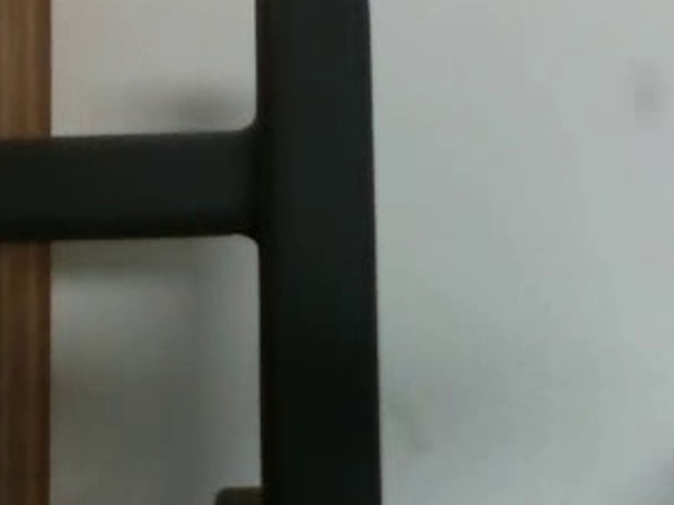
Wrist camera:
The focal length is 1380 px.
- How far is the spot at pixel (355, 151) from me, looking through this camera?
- 16.4 cm.
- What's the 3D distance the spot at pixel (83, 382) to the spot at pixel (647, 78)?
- 10.8 cm.
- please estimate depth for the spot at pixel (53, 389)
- 23.2 cm.
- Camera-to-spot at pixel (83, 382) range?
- 23.2 cm.
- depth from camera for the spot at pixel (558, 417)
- 22.5 cm.
